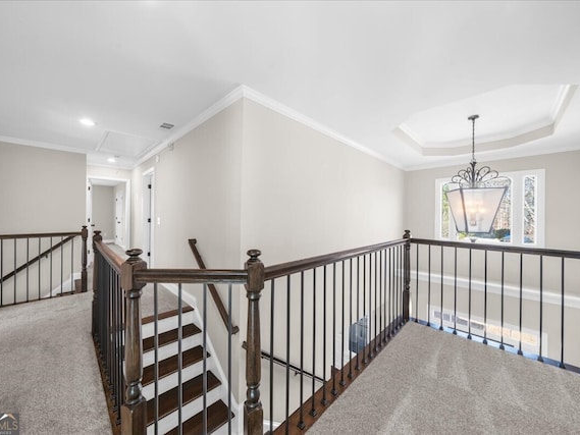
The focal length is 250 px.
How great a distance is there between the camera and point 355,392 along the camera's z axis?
172cm

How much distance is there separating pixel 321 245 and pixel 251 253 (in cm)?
234

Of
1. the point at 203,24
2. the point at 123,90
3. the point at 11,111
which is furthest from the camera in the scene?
the point at 11,111

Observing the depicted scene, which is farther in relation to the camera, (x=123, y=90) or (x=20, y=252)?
(x=20, y=252)

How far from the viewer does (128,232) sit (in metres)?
6.11

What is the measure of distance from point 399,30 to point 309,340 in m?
3.33

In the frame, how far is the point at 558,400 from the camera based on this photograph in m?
1.71

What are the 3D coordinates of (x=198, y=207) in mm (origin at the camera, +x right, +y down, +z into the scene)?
(-1181, -131, 3126)

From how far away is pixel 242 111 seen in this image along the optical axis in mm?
2464

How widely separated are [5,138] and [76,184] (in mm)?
1117

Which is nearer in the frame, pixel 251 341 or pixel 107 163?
pixel 251 341

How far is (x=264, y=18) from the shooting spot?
5.32 feet

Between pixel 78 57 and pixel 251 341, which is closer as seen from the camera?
pixel 251 341

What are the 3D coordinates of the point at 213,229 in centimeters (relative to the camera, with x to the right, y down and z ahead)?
(-89, 14, 284)

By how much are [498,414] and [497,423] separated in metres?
0.09

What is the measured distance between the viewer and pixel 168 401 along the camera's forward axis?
2387 millimetres

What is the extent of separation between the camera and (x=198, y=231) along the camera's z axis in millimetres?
3111

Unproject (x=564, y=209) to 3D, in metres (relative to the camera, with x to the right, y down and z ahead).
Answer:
(4.63, -0.14, 4.42)

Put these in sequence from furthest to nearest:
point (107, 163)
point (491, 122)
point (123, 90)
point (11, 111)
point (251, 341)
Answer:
point (107, 163) > point (491, 122) > point (11, 111) > point (123, 90) > point (251, 341)

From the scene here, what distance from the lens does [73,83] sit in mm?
2313

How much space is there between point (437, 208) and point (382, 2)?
521 centimetres

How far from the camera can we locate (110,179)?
19.5ft

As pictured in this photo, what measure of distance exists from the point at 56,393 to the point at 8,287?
349 centimetres
